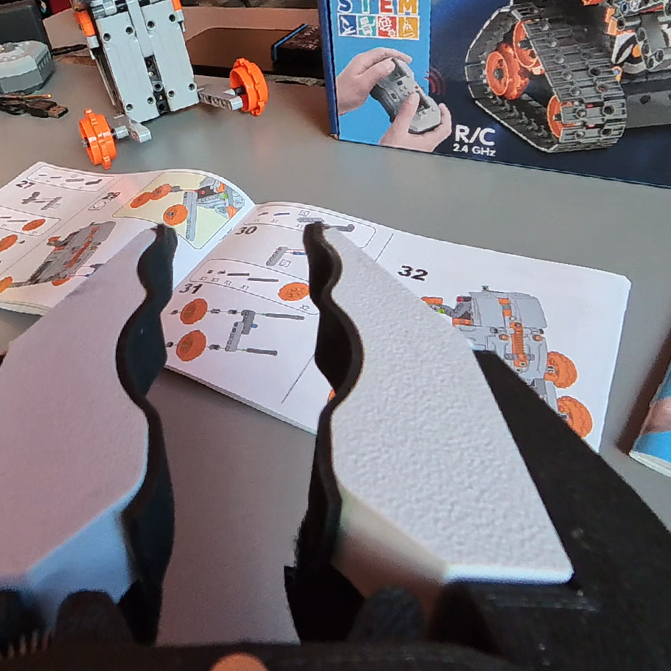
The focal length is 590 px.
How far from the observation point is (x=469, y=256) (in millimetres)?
285

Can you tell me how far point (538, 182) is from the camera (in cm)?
32.6

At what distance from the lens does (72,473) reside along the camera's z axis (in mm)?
72

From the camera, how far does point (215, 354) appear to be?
0.796 feet

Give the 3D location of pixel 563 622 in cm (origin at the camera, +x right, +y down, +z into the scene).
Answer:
(2.1, 2.7, 6.6)

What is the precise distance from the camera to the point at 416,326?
0.102 meters

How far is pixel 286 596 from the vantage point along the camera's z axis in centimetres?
18.1

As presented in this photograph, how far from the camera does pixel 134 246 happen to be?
0.118 m

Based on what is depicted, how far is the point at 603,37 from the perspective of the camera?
0.900 ft

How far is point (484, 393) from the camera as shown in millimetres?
91
